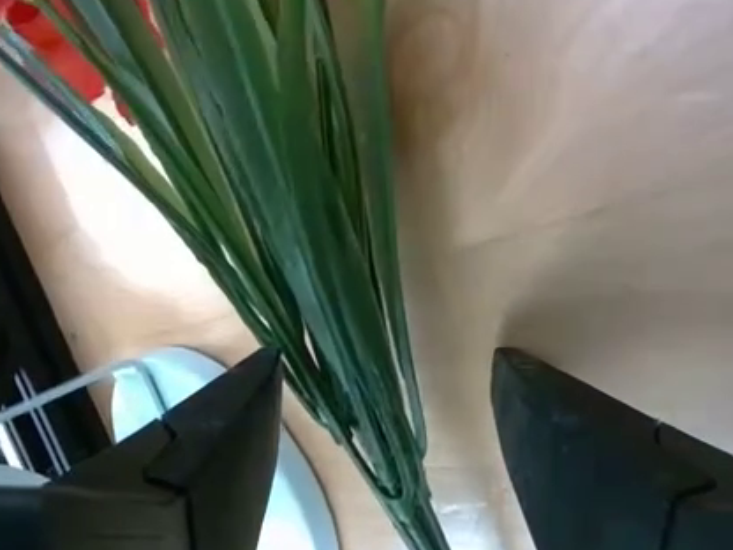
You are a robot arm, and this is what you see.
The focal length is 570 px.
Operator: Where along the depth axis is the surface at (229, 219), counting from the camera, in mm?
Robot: About 104 millimetres.
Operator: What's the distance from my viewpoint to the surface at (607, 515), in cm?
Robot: About 6.8 centimetres.
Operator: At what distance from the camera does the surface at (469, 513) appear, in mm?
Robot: About 133 millimetres.
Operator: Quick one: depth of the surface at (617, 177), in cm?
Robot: About 9.0 centimetres.
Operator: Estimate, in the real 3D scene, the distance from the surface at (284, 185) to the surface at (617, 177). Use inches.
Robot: About 2.1 inches.
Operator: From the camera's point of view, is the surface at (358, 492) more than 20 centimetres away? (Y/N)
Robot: N.
